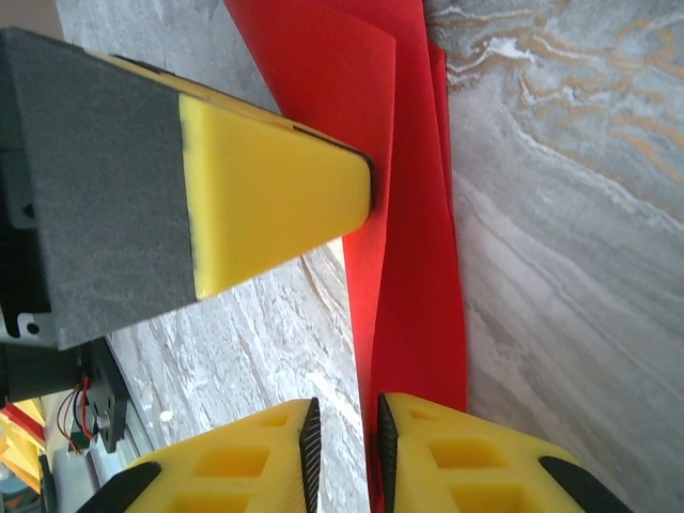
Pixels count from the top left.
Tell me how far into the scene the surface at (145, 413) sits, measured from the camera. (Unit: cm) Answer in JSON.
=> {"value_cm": 28.8}
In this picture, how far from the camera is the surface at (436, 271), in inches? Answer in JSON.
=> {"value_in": 3.9}
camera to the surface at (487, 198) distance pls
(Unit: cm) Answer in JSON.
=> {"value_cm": 9.3}
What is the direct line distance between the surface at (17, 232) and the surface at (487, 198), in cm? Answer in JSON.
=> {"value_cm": 10.4}
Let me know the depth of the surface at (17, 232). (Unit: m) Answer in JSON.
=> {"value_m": 0.091}
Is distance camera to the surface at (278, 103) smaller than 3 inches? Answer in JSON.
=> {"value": false}
